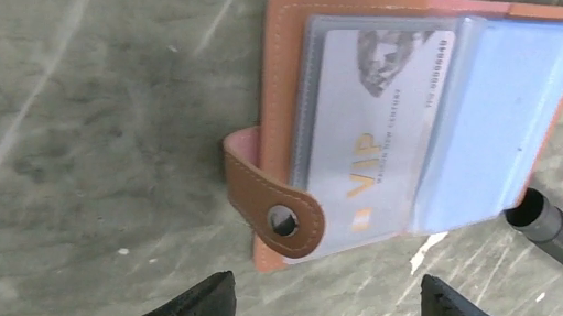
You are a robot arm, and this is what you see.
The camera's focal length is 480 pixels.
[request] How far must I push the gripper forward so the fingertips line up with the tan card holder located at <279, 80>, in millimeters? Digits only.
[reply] 47
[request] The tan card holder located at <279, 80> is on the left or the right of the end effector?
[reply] left
